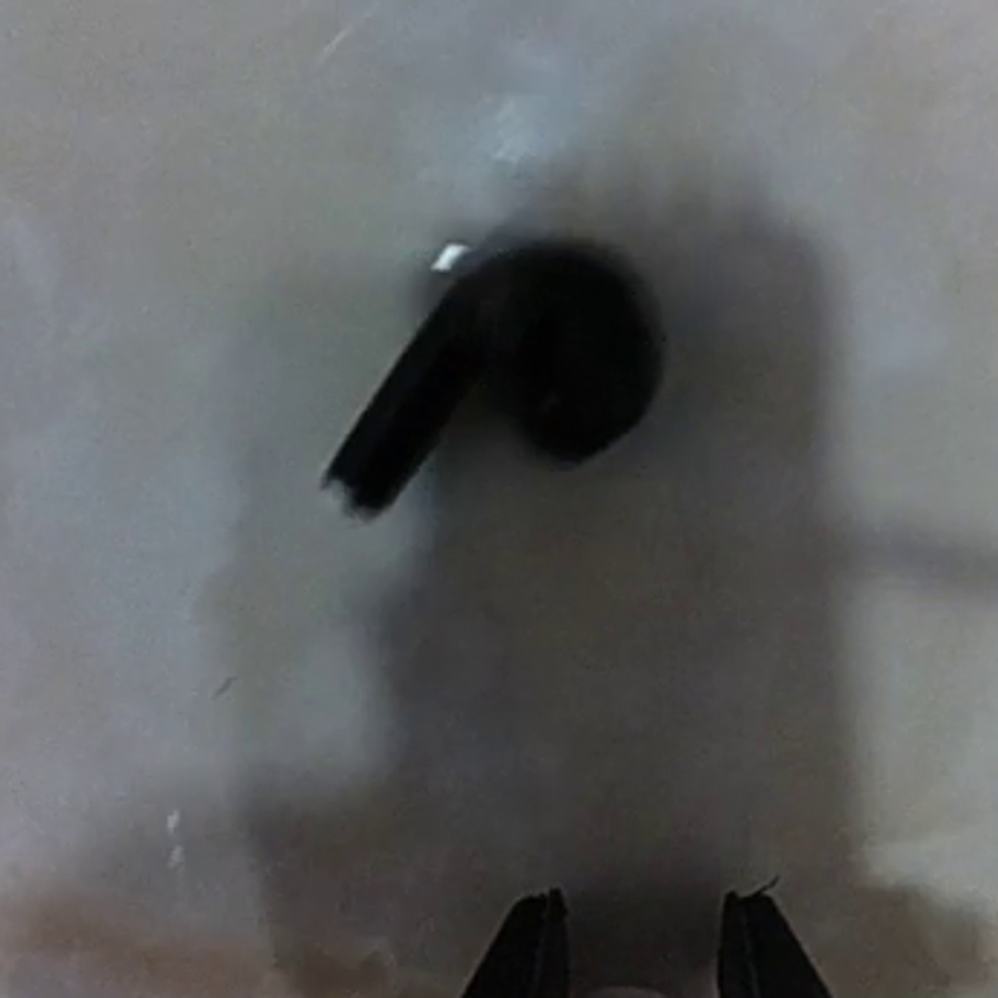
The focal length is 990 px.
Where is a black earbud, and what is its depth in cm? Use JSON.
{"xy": [545, 325], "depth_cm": 8.1}
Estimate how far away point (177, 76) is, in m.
0.081
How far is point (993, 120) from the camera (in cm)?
8.7
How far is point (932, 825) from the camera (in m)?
0.096
